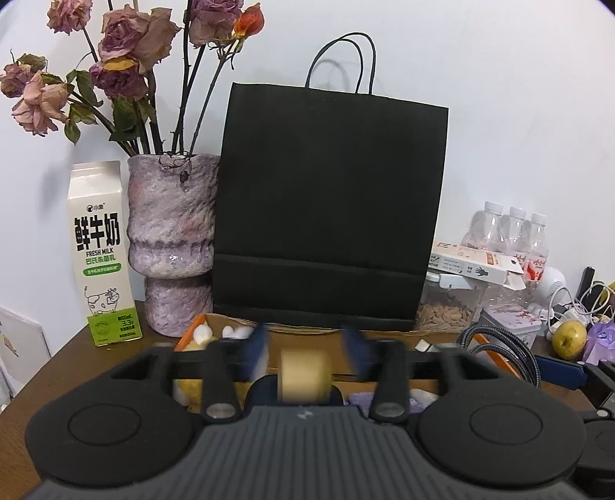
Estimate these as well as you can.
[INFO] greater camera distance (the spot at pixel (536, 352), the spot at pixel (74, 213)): The spot at pixel (536, 352).
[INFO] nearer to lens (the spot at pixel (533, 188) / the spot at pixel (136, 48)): The spot at pixel (136, 48).
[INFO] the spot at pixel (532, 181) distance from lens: 0.397 meters.
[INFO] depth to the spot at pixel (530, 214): 0.415 meters.
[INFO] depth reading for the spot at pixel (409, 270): 0.320 meters.
